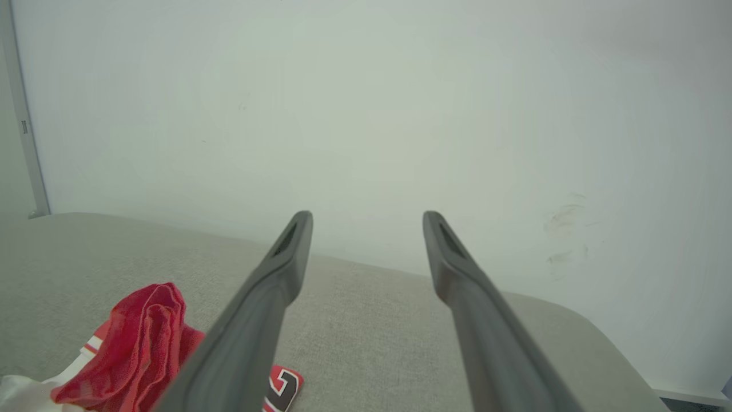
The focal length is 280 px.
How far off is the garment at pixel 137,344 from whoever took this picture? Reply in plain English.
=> The garment at pixel 137,344 sits about 20.4cm away.
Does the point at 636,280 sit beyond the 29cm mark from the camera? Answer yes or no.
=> yes
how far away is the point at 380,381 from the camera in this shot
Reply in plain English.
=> Close to 27.7cm.
